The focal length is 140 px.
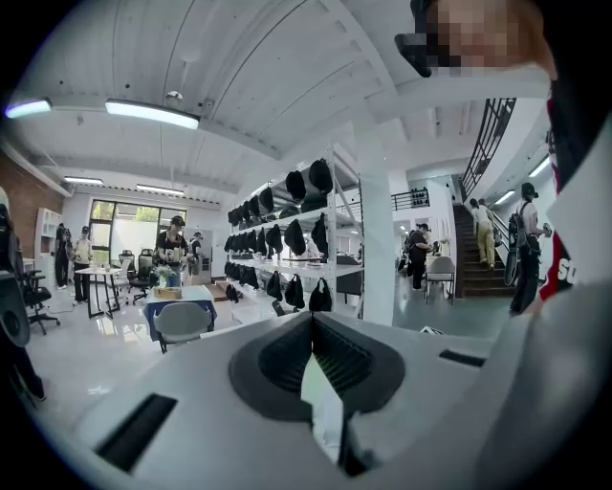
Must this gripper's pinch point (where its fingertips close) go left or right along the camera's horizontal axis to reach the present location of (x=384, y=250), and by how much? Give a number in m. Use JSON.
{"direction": "right", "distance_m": 0.622}

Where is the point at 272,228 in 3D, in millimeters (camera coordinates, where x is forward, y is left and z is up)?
(1256, 315, 118)

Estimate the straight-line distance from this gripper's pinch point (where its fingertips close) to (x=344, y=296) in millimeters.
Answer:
1947

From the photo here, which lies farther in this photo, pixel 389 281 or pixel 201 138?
pixel 201 138

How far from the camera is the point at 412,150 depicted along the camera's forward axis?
4.267 m

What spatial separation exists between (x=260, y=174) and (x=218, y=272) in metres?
3.481

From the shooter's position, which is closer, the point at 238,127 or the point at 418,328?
the point at 418,328

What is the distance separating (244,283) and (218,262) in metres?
3.465

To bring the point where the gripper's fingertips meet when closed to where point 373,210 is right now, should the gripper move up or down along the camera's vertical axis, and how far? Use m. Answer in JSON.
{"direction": "up", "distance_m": 0.322}

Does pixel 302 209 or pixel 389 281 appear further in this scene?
pixel 302 209

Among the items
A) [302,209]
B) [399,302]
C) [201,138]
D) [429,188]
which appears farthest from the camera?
[429,188]

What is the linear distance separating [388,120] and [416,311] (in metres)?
2.566

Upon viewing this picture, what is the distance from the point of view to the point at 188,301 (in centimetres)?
111.3

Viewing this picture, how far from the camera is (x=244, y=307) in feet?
7.722

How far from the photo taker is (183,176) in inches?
99.49

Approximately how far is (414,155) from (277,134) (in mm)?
5752

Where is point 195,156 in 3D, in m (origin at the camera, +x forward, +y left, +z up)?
(2.054, 2.088, 1.590)

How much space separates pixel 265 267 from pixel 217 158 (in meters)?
2.412

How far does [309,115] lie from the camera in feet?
4.916

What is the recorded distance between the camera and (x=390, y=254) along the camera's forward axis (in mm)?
1079

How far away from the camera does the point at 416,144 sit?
392.9cm

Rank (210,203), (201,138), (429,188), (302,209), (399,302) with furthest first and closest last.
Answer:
1. (429,188)
2. (210,203)
3. (399,302)
4. (201,138)
5. (302,209)

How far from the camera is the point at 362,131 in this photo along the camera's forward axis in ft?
3.988

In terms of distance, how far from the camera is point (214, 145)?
190.1 centimetres

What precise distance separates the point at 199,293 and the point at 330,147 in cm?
195.7

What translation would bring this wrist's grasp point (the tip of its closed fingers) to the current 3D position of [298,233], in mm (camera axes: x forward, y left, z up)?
(921, 71, 115)

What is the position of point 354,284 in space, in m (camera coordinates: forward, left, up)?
(1.420, -0.485, -0.448)
